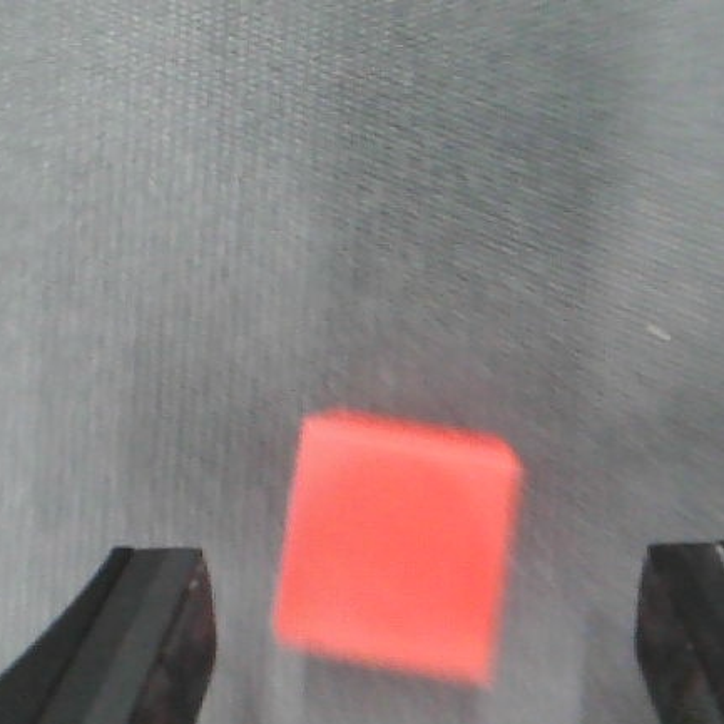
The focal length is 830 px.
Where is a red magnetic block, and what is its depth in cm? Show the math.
Position in the image: (403, 509)
Edge pixels: (287, 528), (507, 561)
Size in the image = √((507 − 287)² + (561 − 528)²) = 222 px
Real size ≈ 3.3 cm
Depth = focal length × real size / size in the image = 830 × 3.3 / 222 = 12.3 cm
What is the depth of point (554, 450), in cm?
15.6
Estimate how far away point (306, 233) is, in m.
0.16
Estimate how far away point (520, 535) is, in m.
0.16
